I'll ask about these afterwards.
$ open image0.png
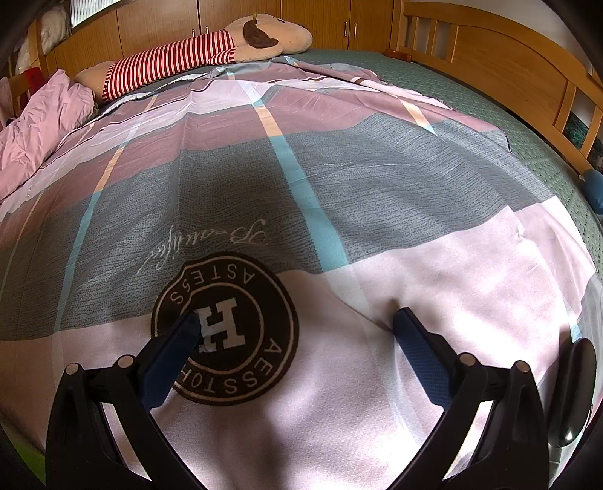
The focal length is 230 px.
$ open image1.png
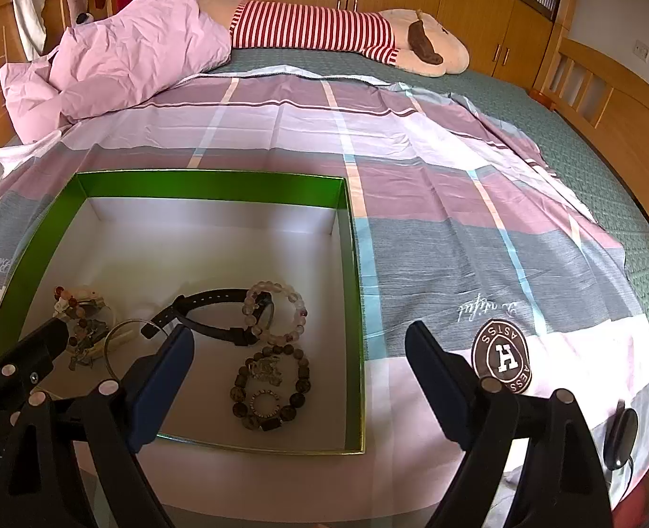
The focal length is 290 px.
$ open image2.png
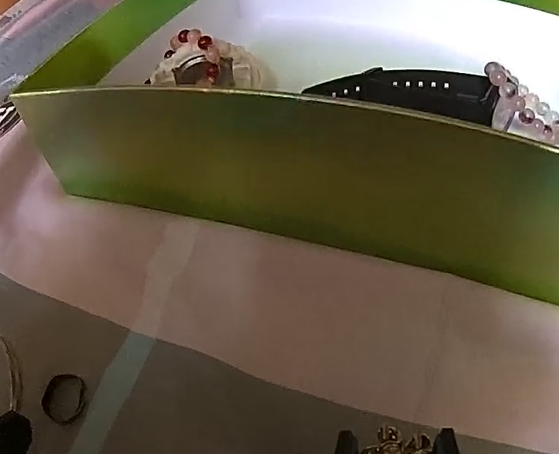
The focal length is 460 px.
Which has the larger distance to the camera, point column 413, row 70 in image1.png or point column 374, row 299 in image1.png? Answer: point column 413, row 70 in image1.png
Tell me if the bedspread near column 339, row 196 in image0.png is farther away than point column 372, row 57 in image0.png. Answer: No.
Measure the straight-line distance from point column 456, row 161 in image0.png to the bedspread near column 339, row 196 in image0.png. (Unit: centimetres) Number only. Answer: 14.0
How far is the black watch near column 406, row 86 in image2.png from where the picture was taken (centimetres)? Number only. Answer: 22.9
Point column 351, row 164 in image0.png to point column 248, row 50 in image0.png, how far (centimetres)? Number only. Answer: 72.7
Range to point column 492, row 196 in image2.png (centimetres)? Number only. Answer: 12.8
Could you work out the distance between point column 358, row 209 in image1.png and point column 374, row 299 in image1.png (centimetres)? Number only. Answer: 11.2
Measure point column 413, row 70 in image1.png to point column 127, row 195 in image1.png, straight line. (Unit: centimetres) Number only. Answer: 83.7
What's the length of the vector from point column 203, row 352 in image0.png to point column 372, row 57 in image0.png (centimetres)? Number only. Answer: 117.3
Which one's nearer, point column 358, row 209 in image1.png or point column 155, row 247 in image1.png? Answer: point column 155, row 247 in image1.png
